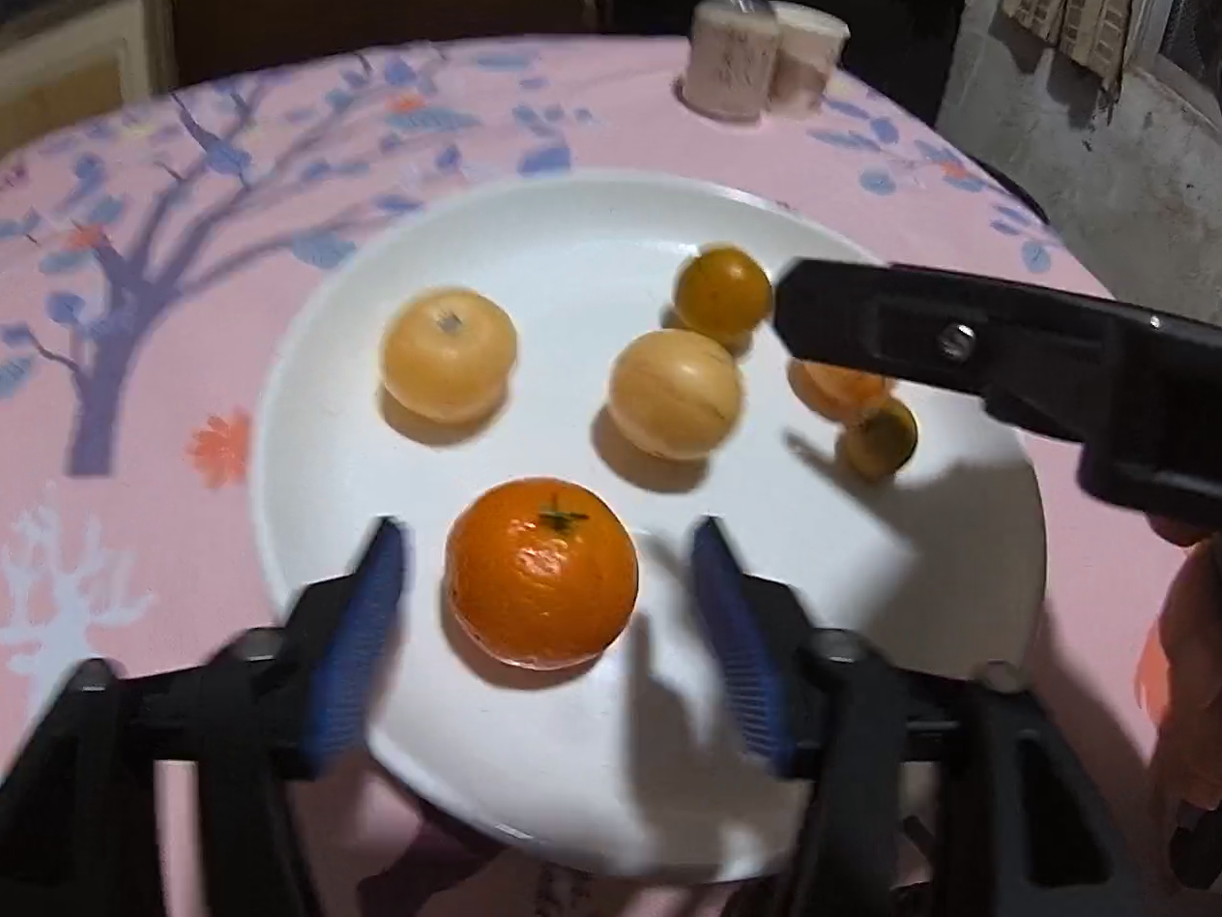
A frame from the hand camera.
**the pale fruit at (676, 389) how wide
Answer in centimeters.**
3.8 centimeters

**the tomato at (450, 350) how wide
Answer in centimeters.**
3.9 centimeters

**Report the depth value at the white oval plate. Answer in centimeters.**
12.3 centimeters

